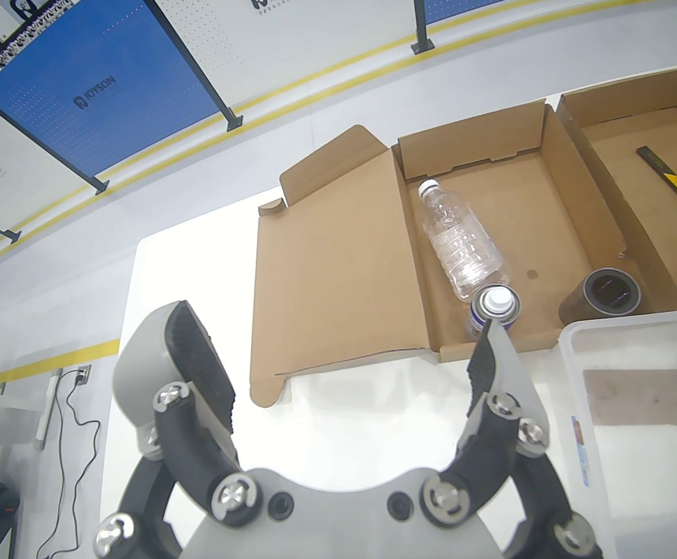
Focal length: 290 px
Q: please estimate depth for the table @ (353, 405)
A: About 35.9 cm from the camera.
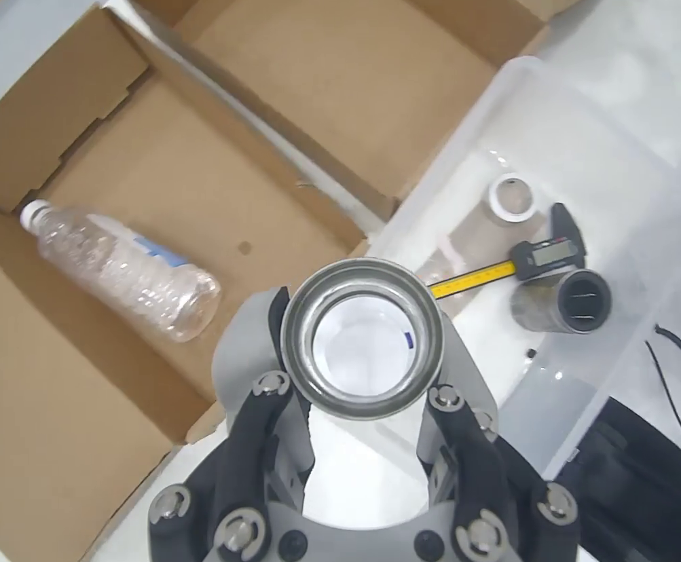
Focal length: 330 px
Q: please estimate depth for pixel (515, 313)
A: About 30.0 cm from the camera.
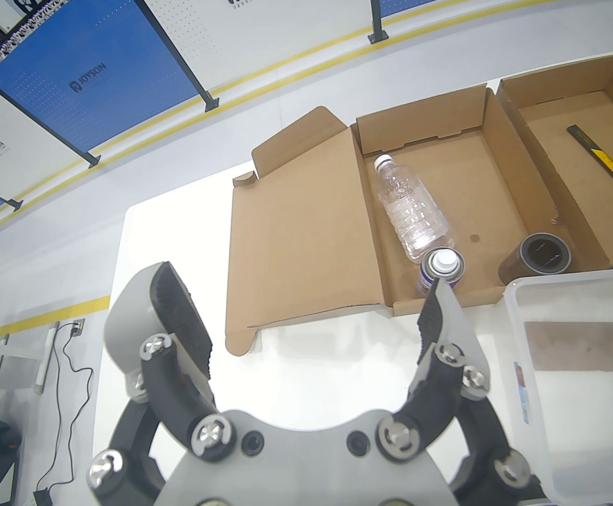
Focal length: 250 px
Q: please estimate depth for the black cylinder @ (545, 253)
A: About 27.3 cm from the camera.
